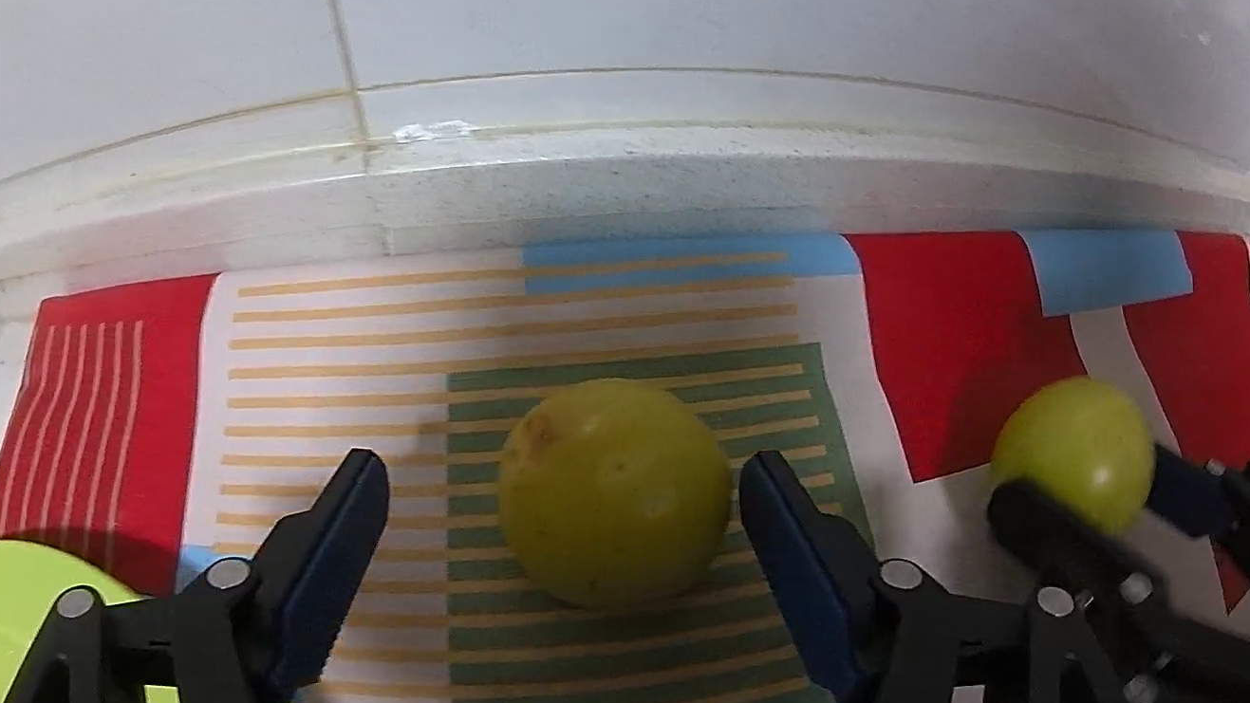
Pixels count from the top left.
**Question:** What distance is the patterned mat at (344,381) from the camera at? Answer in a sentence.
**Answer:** The z-distance from the camera to the patterned mat is 15cm.

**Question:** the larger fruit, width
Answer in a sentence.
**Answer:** Edge to edge, the larger fruit spans 4cm.

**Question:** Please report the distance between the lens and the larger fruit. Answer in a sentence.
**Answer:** The camera's distance to the larger fruit comes out to 10cm.

